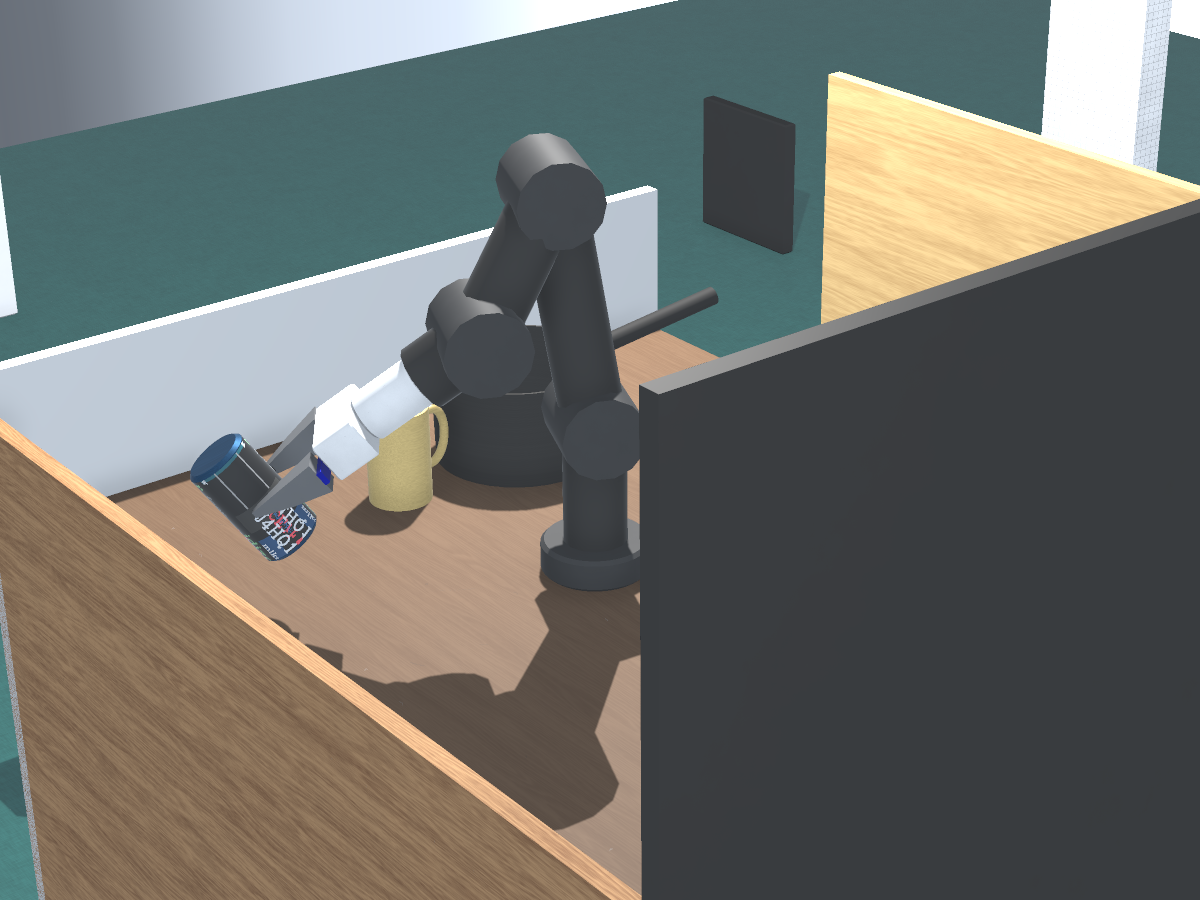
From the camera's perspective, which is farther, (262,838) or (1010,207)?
(1010,207)

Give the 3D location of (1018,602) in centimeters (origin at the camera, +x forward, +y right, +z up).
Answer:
(181.7, 32.3, -11.8)

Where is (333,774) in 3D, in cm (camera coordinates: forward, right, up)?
(204.0, -23.1, -28.1)

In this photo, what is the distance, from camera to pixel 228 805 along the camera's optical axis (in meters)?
2.244

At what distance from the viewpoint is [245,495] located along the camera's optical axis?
2295mm

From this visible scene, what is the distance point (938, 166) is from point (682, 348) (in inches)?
15.91

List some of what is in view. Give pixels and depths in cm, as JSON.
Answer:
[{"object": "can", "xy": [242, 492], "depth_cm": 229.3}]

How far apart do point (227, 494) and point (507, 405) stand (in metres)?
0.404

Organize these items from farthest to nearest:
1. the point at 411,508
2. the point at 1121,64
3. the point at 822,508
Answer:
the point at 1121,64, the point at 411,508, the point at 822,508

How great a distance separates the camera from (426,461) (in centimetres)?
257.9

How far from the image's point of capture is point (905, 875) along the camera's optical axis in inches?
72.68

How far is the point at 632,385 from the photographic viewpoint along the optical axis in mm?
2882

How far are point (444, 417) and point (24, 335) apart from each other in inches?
121.90

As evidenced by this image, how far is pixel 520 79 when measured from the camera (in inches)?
287.17

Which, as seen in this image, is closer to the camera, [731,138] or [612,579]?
[612,579]

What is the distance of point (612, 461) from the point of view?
7.746 feet

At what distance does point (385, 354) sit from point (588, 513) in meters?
0.502

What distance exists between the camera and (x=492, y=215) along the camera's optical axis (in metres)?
6.182
